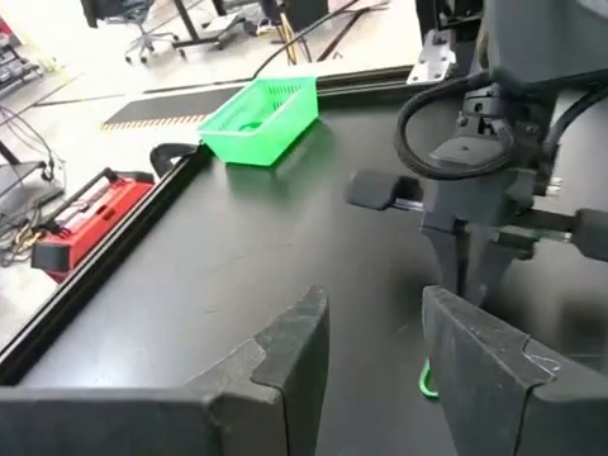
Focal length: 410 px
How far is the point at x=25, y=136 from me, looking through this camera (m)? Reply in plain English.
The depth of the point at x=25, y=136 is 3.67m.
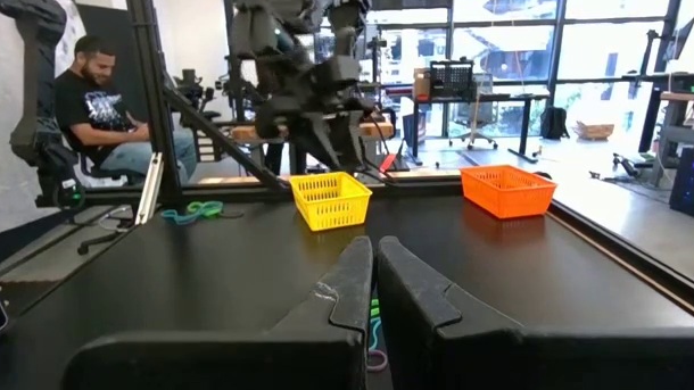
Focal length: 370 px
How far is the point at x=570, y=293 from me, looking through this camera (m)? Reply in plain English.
The depth of the point at x=570, y=293 is 0.41m.
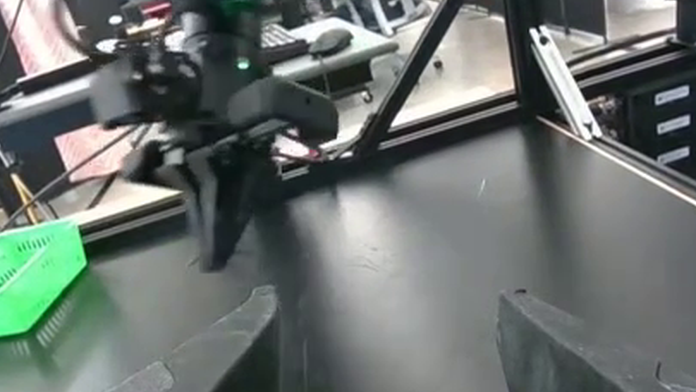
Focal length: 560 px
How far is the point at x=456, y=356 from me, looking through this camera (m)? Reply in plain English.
The depth of the point at x=456, y=356 is 0.36m.
